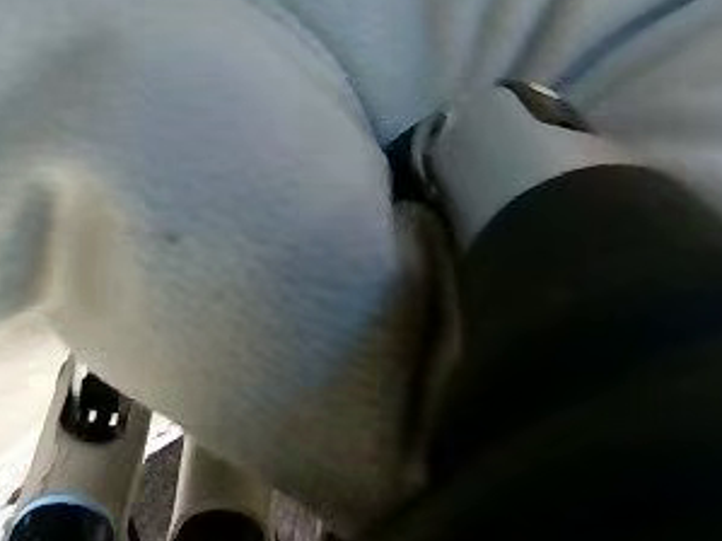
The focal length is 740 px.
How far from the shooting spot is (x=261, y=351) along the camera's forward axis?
0.239ft

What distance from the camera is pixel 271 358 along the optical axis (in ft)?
0.239

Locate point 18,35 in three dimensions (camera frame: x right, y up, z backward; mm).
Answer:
(-33, 23, -68)

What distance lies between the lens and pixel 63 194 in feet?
0.229

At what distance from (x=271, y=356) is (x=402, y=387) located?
0.013 metres

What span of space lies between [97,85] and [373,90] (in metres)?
0.039

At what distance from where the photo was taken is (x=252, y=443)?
7.6cm

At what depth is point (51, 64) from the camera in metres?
0.069

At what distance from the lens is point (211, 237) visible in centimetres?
7.0

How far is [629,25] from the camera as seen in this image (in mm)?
117

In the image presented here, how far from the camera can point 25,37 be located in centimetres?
6.8

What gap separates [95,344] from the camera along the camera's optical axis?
2.99 inches

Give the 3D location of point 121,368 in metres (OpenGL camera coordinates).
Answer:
(-0.025, -0.010, -0.076)

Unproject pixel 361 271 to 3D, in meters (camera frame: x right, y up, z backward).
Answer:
(0.000, 0.000, -0.073)

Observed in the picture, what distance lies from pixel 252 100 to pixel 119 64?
1.4cm

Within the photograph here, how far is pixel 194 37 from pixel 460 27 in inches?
1.72
